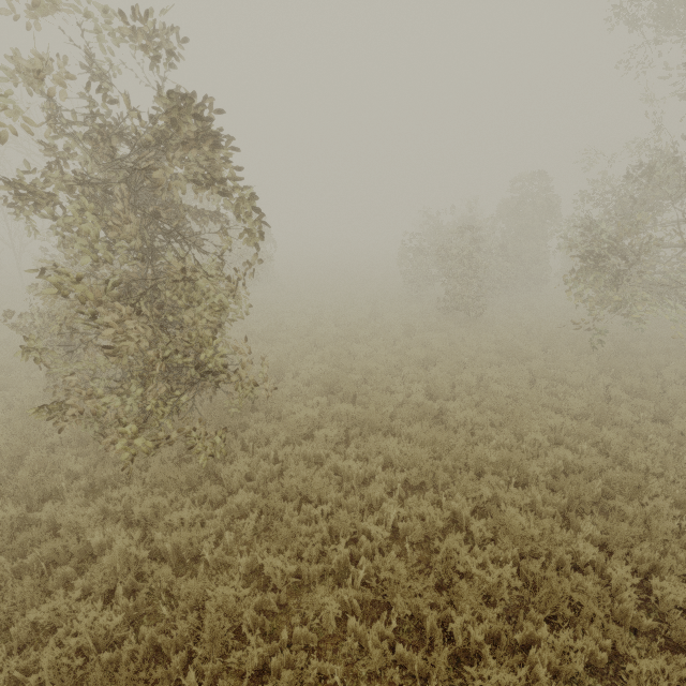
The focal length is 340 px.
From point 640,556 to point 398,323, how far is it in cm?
1177

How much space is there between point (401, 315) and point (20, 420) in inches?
562

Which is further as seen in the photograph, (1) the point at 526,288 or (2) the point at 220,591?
(1) the point at 526,288

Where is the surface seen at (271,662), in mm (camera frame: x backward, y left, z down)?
(-3855, 801, 3596)

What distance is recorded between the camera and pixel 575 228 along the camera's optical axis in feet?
49.0

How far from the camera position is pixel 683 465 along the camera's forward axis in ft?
22.7

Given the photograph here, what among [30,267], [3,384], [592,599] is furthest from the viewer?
[30,267]

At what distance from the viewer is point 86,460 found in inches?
270

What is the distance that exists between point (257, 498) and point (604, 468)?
23.8 ft

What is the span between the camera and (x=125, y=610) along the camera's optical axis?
4438mm

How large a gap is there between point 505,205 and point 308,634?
78.9ft

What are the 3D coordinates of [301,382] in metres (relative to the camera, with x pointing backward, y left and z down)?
(-10.70, 1.29, 1.22)

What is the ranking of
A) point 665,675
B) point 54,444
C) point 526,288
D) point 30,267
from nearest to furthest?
1. point 665,675
2. point 54,444
3. point 526,288
4. point 30,267

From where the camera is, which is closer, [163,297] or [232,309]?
[163,297]

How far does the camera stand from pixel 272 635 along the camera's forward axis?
440cm

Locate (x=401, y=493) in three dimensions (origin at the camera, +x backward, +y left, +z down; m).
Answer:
(-6.60, -1.12, 2.90)

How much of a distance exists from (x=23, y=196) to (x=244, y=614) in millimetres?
6280

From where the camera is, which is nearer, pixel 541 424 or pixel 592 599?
pixel 592 599

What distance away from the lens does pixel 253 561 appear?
5184 mm

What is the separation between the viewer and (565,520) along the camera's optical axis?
6.14 meters

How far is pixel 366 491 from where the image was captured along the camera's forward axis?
6.44 m

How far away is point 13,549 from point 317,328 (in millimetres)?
11115

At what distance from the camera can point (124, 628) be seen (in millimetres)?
4258
